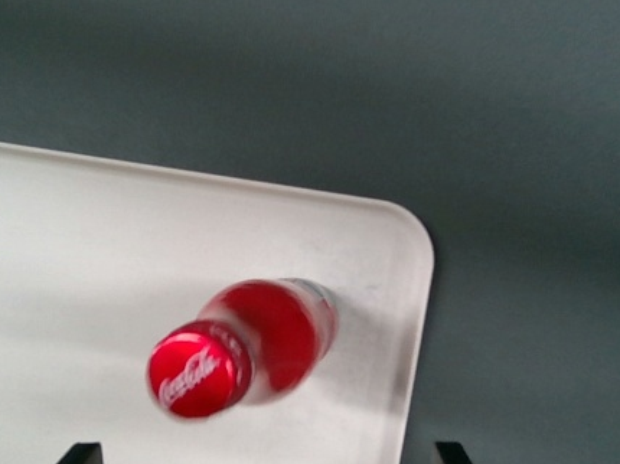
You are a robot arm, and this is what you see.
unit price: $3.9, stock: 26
[request] Please estimate how far the tray at (2, 277) lies from pixel (201, 79). Measure in cm. No need to be exact. Just the number.
[reply] 18
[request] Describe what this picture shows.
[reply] A bottle with a red Coca-Cola cap stands on a pale tray that rests on a dark grey-green surface, with the dark tips of a gripper at the bottom edge.
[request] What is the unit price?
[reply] $3.9 per unit
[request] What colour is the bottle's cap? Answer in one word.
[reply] Red
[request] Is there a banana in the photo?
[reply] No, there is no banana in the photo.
